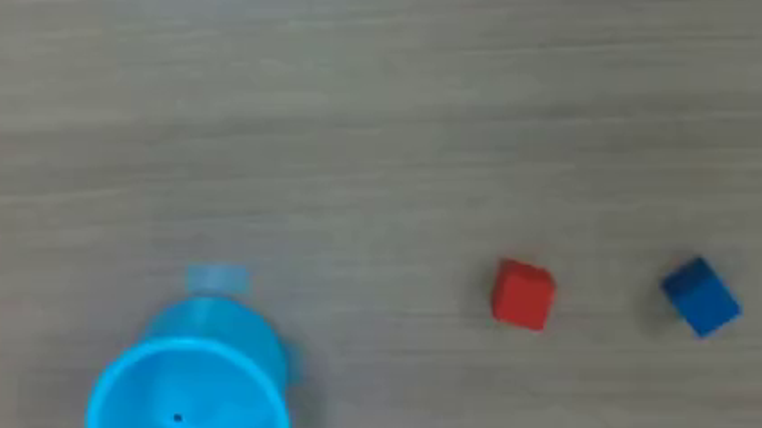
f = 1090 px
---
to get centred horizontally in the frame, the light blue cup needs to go right.
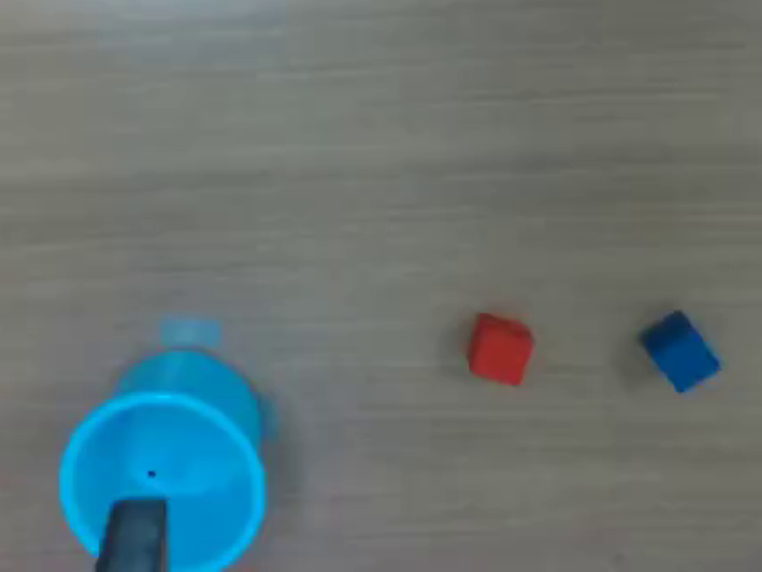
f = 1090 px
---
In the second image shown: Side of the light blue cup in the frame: left.
